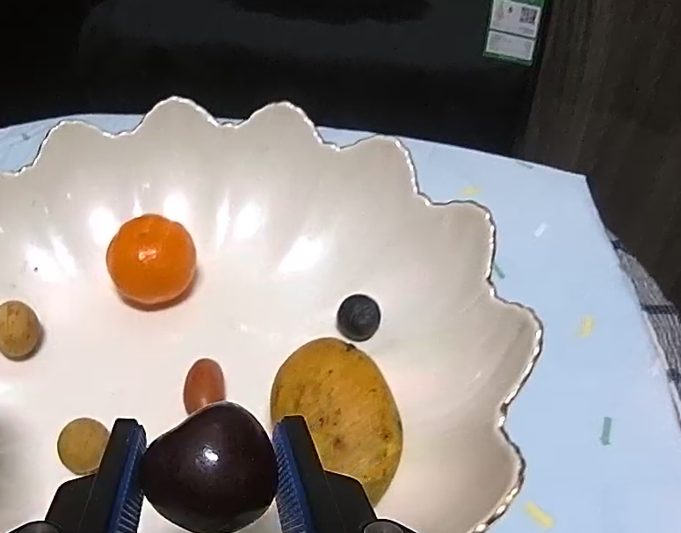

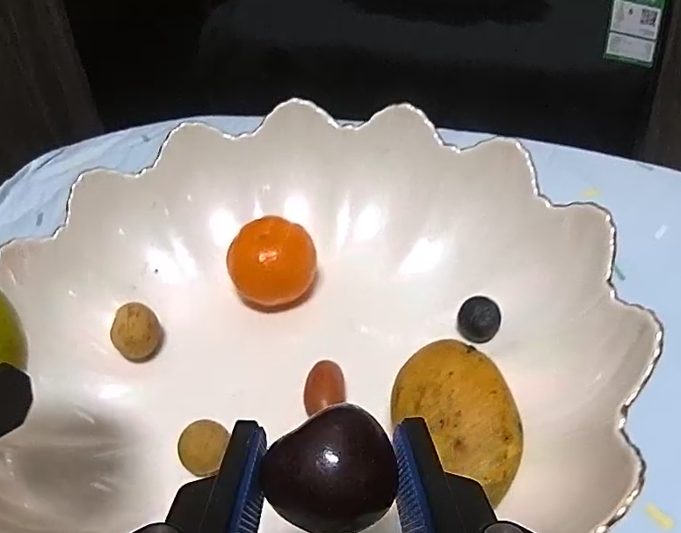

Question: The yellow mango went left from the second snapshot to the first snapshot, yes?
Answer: yes

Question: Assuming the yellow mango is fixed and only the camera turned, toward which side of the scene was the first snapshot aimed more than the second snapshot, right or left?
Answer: right

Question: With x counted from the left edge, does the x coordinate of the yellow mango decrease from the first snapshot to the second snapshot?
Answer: no

